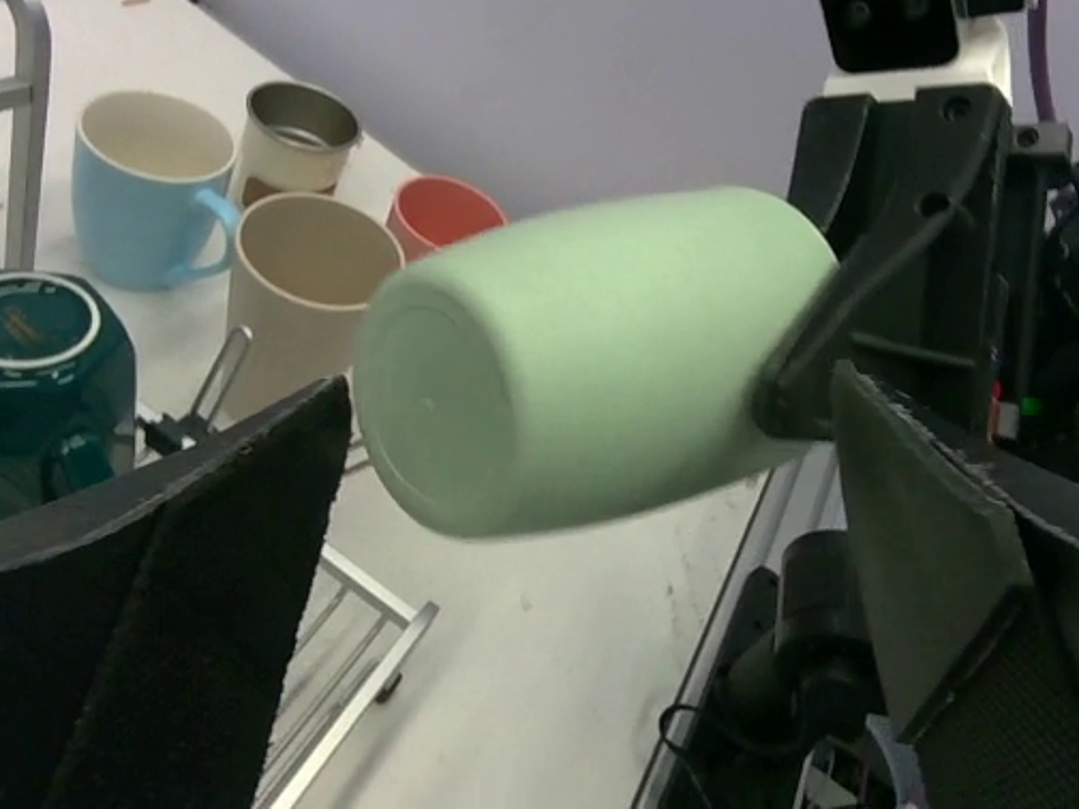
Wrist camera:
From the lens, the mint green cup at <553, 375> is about 14.7 cm away.
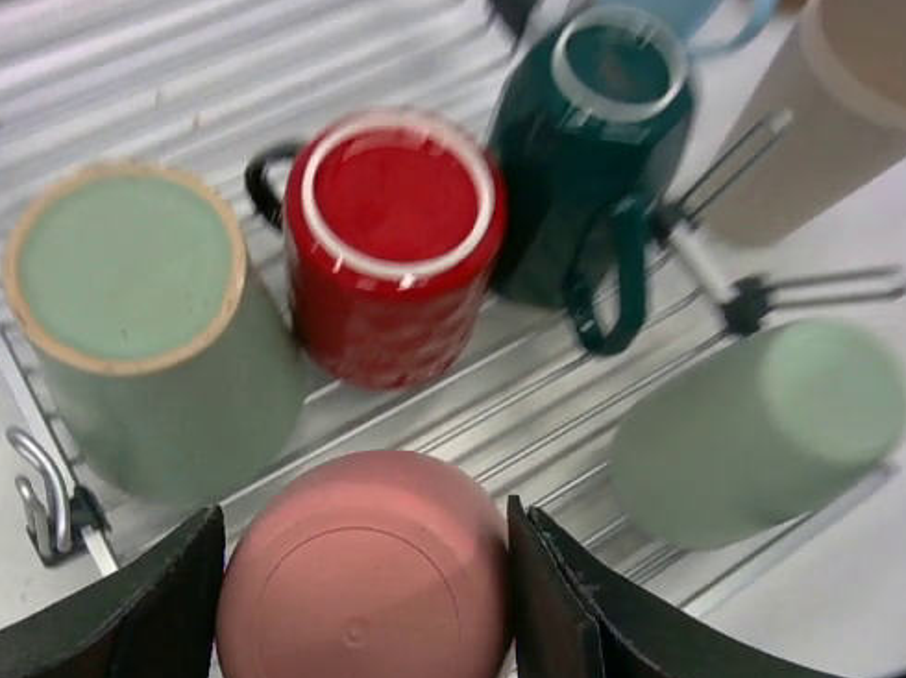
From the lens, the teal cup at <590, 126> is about 24.9 cm away.
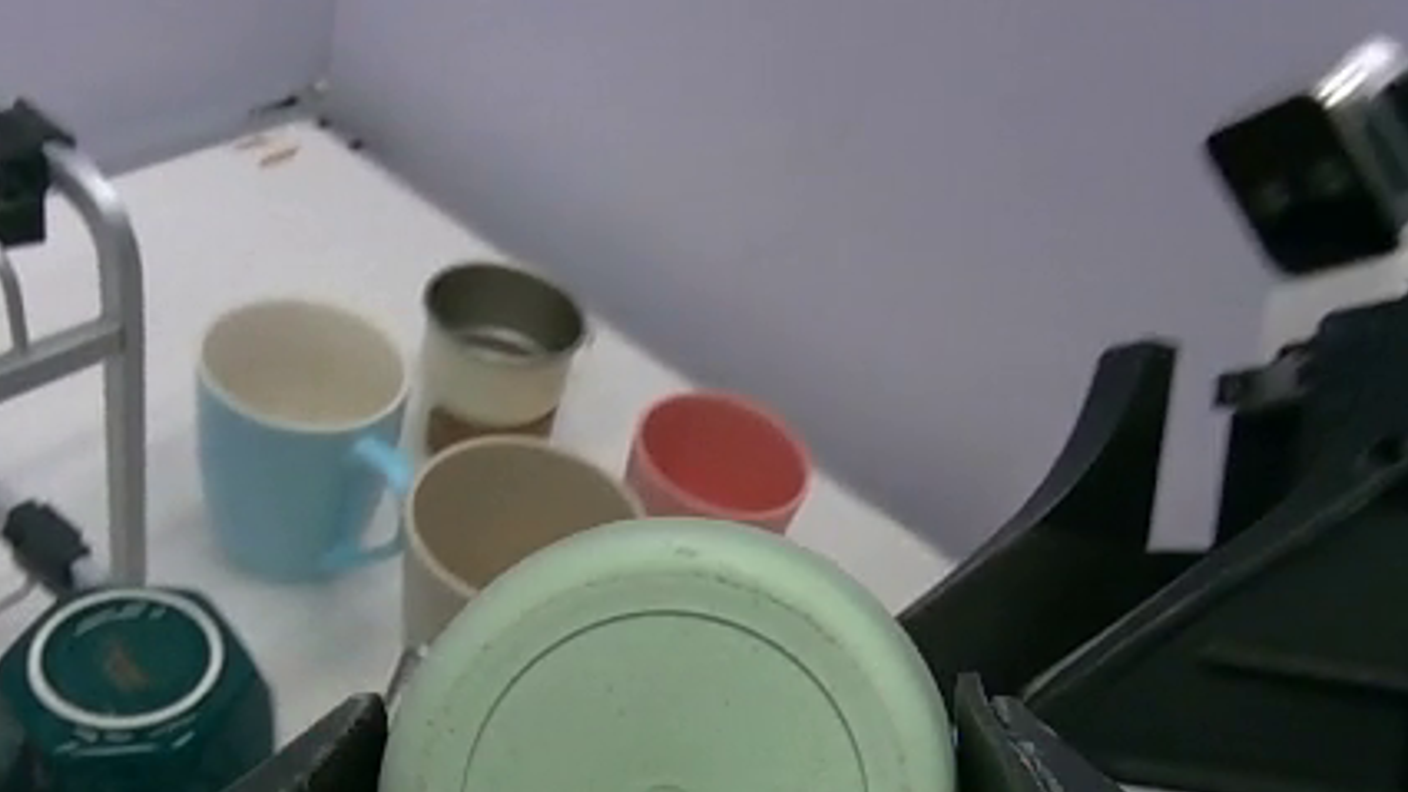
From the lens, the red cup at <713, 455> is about 59.0 cm away.
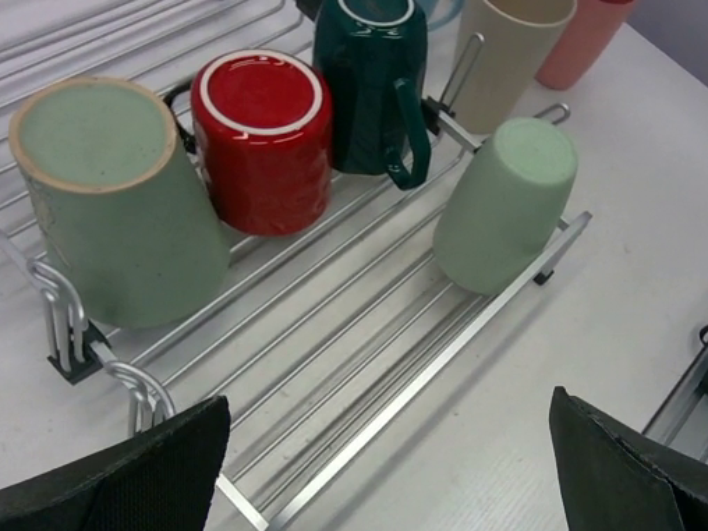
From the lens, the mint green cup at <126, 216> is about 26.1 cm away.
